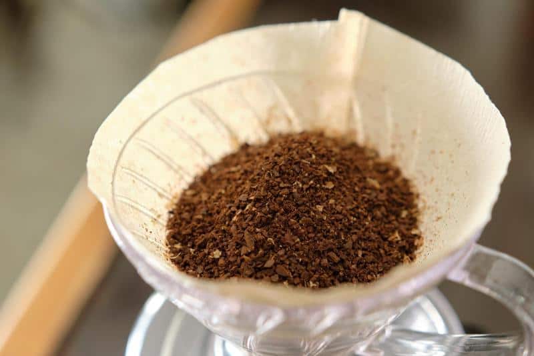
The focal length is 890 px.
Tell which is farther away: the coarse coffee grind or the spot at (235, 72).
the spot at (235, 72)

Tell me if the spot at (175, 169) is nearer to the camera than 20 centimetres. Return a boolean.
false

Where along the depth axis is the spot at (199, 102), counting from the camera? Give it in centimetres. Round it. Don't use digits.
twenty-six centimetres

